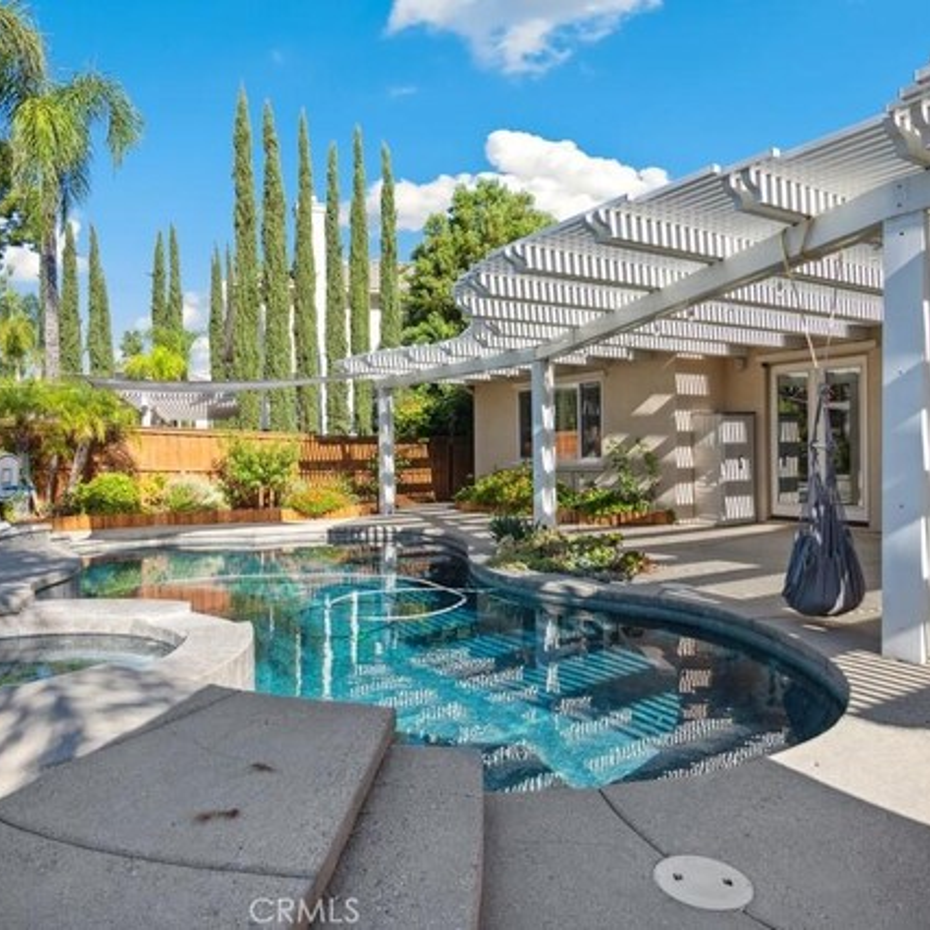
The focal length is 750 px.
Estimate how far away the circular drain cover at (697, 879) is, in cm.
238.9
